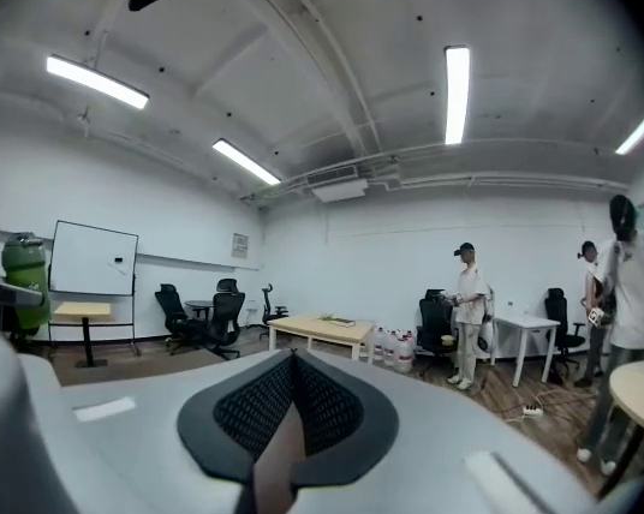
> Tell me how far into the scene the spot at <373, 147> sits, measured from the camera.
roughly 9.6 ft
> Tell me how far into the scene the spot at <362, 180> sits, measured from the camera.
roughly 9.6 ft
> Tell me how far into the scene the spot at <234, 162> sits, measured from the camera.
roughly 10.0 ft
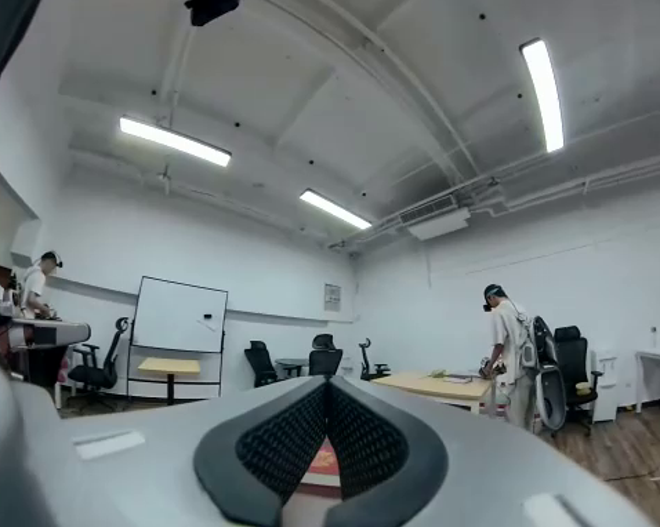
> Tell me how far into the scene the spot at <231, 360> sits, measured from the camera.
roughly 9.4 ft
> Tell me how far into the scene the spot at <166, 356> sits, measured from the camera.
roughly 7.4 ft
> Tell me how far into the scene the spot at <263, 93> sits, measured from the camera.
roughly 6.2 ft
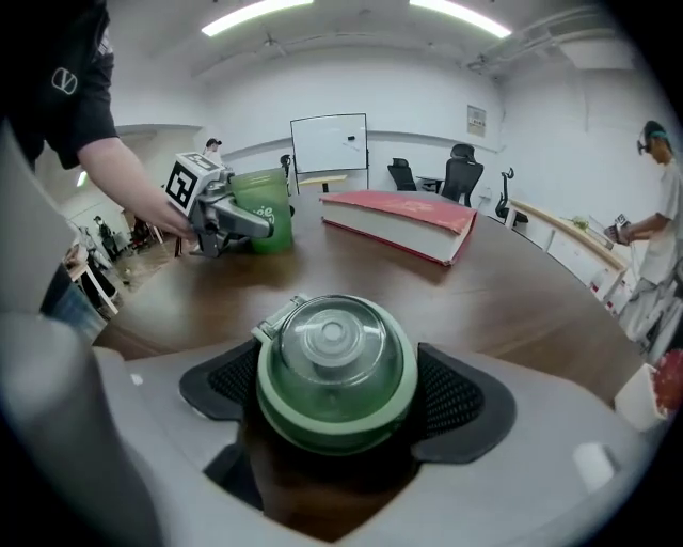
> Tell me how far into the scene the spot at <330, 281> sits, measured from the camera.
roughly 0.6 ft
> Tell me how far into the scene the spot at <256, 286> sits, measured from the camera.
roughly 0.6 ft
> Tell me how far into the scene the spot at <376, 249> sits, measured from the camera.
roughly 0.8 ft
